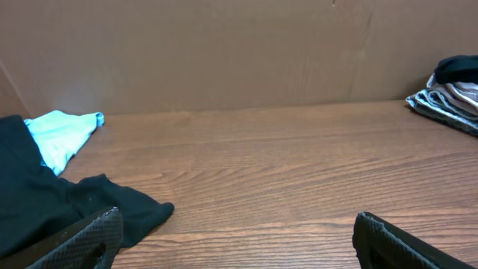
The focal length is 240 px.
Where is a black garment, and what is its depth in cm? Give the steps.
Position in the image: (457, 69)
Edges: (456, 56), (456, 81)
Size in the image = 81 - 56 = 25 px
True size ≈ 5.4 cm
Distance from the camera = focal length × true size / size in the image = 240 × 5.4 / 25 = 51.8 cm
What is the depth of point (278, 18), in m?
0.516
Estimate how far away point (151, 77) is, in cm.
55.5
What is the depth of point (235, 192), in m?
0.354
